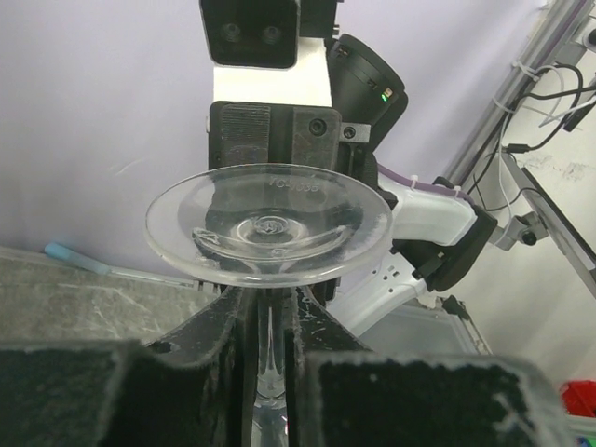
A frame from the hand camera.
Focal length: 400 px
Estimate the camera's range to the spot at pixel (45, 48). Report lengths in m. In camera coordinates, the spot at pixel (45, 48) has a depth of 0.540 m.
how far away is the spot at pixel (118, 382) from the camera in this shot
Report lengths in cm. The depth of the spot at pixel (118, 382) is 3.4 cm.
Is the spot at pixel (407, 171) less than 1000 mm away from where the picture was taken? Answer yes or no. yes
